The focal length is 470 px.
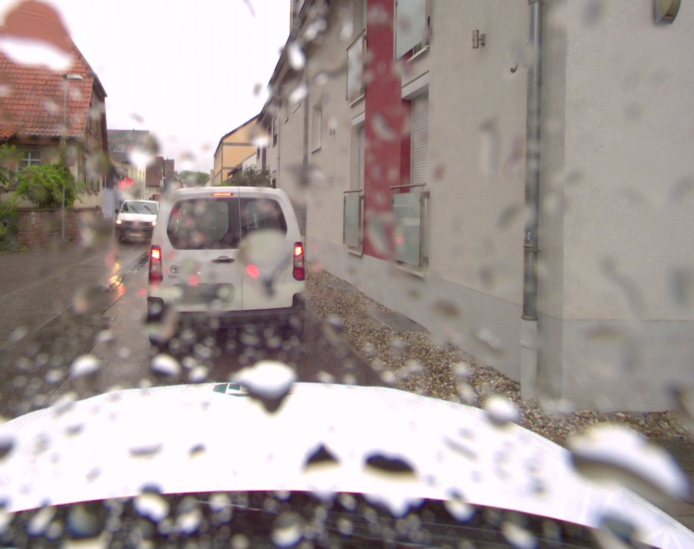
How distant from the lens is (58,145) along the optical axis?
16.3m

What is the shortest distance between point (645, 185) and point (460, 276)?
6.11ft

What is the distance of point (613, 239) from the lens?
13.9 feet

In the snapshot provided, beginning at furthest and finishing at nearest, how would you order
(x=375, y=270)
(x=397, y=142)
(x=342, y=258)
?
(x=342, y=258) > (x=375, y=270) > (x=397, y=142)

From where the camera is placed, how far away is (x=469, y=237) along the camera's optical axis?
5351mm

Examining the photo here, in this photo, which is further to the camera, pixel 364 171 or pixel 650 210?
pixel 364 171

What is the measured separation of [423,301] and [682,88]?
310 centimetres

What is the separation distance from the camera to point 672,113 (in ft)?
14.0

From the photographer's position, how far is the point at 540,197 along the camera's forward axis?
428 centimetres

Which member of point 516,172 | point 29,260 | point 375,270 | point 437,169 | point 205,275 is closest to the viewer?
point 516,172

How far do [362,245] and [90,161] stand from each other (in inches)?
691

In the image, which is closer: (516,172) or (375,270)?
(516,172)

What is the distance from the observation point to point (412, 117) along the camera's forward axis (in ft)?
22.8

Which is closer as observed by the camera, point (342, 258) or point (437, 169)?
point (437, 169)

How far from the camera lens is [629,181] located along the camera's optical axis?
13.9 ft

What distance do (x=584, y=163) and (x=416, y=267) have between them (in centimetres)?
286

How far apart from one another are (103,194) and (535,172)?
97.5 feet

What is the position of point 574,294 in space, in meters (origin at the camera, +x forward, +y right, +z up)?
(4.21, 1.70, -0.11)

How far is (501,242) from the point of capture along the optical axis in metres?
4.84

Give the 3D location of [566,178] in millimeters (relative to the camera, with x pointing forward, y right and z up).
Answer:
(4109, 1669, 778)

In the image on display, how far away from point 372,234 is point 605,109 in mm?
4530

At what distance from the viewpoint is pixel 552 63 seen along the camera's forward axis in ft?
13.2

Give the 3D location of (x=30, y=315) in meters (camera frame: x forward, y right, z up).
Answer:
(6.17, -4.54, -0.64)
